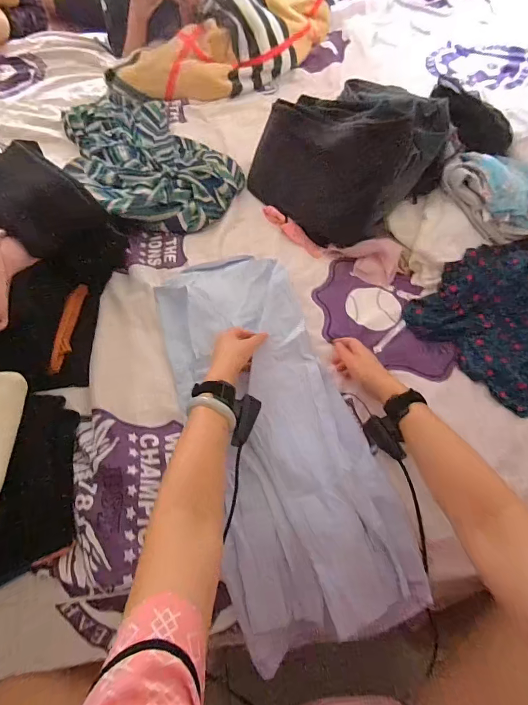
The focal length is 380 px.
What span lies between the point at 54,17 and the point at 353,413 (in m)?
1.846

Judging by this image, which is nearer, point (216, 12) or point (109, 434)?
point (109, 434)

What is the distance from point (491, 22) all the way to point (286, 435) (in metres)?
1.500

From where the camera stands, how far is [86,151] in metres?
0.942

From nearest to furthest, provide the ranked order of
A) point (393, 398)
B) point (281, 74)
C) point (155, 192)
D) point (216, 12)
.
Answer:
point (393, 398) < point (155, 192) < point (216, 12) < point (281, 74)

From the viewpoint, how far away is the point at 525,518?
37.2cm

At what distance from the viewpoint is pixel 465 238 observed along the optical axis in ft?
2.336

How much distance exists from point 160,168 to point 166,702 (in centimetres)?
95.9

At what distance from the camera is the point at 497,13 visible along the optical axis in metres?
1.174

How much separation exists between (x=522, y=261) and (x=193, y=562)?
0.709 meters

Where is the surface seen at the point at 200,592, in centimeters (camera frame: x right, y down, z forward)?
(-5.3, 20.1, 31.7)

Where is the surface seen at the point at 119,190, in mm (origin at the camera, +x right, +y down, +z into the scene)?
(-312, -350, 818)

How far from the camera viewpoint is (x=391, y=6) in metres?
1.277

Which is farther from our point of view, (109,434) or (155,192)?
(155,192)

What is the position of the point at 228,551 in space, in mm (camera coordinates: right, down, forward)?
(-47, 262, 498)

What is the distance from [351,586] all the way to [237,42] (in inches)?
51.30

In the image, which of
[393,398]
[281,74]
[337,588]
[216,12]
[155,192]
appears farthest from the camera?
[281,74]

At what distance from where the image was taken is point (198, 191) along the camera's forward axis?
2.698ft

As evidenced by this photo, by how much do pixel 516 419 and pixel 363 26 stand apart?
1364 millimetres

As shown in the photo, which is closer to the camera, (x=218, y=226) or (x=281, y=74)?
(x=218, y=226)

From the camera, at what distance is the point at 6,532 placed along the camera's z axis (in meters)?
0.499

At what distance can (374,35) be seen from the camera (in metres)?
1.235

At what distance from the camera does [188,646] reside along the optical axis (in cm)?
26.5
